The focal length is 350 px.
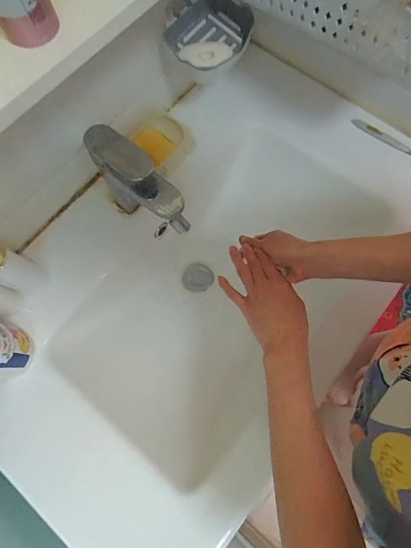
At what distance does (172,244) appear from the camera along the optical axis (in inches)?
27.79

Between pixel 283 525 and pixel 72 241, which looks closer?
pixel 283 525

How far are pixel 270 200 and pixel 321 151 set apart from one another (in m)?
0.129

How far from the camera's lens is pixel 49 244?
59.0cm

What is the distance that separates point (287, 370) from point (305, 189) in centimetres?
40.5

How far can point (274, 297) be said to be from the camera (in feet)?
1.433

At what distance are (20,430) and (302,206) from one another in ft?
1.949

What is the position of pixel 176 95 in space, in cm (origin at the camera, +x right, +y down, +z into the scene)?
(-5.2, -31.9, 60.4)

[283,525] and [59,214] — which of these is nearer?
[283,525]

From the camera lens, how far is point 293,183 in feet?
2.156

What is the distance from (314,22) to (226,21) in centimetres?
17.7

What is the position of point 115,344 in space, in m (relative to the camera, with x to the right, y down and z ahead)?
(-0.156, 0.119, 0.613)

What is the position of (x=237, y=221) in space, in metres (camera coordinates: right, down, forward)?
(0.066, -0.109, 0.703)

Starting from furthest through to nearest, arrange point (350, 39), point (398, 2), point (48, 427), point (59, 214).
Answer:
1. point (59, 214)
2. point (48, 427)
3. point (350, 39)
4. point (398, 2)

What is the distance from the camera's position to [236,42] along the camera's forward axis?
1.749 feet

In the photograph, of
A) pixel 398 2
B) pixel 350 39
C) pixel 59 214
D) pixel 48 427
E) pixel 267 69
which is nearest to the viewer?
pixel 398 2

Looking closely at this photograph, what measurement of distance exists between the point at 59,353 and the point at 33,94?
0.384 metres

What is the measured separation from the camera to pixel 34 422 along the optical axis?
0.491 meters

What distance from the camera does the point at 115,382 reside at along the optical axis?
56.2 centimetres

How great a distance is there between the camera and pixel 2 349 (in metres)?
0.445

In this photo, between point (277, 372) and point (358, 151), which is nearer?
point (277, 372)

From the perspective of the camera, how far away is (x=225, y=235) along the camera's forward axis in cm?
71.6

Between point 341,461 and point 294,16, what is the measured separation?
0.582 m
